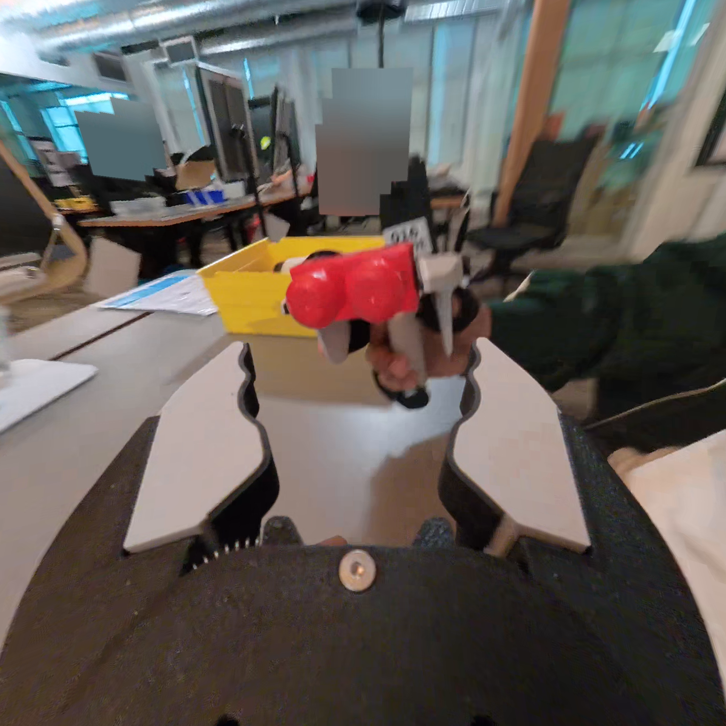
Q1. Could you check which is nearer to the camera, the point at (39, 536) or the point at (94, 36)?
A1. the point at (39, 536)

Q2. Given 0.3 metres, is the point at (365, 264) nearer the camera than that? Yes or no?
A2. yes

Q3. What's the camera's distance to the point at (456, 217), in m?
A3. ~2.176 metres

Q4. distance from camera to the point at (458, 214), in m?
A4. ~2.114 metres

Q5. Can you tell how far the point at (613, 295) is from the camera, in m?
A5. ~0.299 metres

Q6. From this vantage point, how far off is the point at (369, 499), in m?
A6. ~0.236 metres

